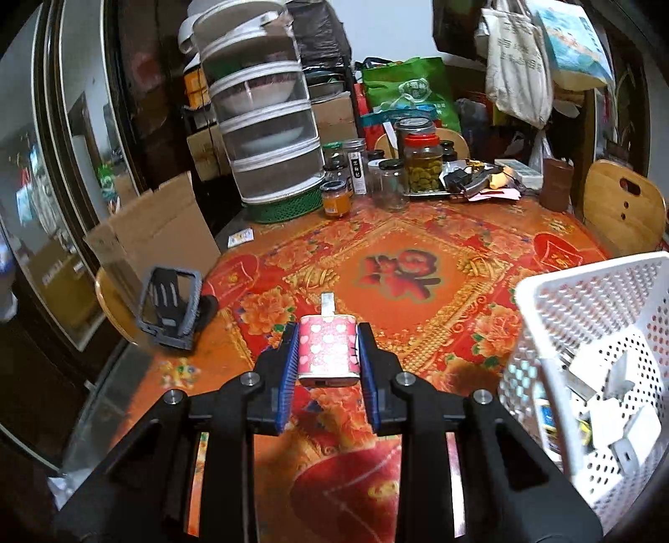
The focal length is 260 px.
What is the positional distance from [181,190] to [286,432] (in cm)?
47.1

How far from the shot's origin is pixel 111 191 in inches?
51.91

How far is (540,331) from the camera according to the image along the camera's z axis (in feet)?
0.38

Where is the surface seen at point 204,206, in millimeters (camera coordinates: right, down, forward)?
(-610, -286, 1163)

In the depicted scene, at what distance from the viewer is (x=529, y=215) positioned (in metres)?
0.46

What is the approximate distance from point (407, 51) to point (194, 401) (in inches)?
63.54

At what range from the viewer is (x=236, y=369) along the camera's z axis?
0.31m

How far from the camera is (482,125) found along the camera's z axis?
0.94 metres

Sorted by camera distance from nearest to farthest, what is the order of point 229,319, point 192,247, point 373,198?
point 229,319, point 192,247, point 373,198

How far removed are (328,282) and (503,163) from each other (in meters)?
0.72

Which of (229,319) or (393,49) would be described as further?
(393,49)

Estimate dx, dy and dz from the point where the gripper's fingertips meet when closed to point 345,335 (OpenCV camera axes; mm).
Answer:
(9, -3, -21)

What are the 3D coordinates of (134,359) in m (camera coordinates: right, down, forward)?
(-0.354, 0.175, 0.350)

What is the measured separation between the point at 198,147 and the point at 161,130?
0.23m

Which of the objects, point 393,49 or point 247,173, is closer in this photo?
point 247,173

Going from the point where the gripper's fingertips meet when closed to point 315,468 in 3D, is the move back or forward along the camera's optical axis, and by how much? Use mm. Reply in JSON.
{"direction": "forward", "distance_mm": 61}

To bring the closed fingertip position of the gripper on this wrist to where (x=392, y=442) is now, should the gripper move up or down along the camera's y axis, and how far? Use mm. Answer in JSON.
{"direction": "down", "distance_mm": 140}

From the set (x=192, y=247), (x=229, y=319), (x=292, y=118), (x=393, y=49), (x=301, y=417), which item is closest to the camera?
(x=301, y=417)

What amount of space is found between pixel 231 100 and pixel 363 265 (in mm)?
509

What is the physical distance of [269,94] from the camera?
52.0cm

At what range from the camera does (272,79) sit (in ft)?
1.65

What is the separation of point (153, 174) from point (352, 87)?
36.86 inches

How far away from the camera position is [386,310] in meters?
0.35

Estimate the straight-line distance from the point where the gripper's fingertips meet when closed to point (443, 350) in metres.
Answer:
0.21

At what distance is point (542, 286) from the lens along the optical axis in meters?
0.15

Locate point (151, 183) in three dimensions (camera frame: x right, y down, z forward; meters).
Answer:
(-0.742, -0.337, 0.864)

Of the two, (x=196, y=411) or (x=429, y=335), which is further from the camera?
(x=429, y=335)
